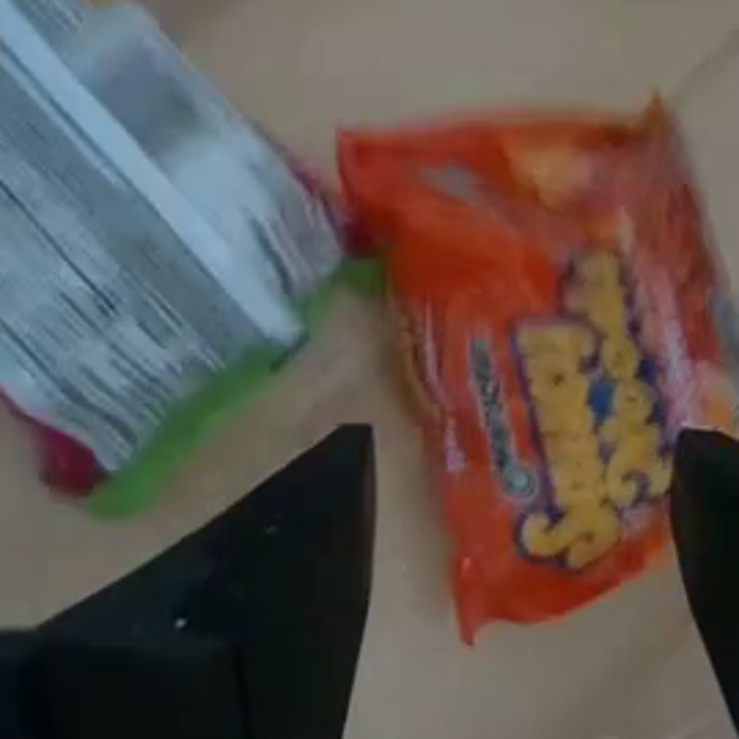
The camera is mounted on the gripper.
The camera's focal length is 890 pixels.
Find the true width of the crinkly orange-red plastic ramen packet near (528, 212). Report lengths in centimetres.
10.1 cm
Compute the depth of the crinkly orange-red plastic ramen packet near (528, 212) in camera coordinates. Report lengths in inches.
10.0 in
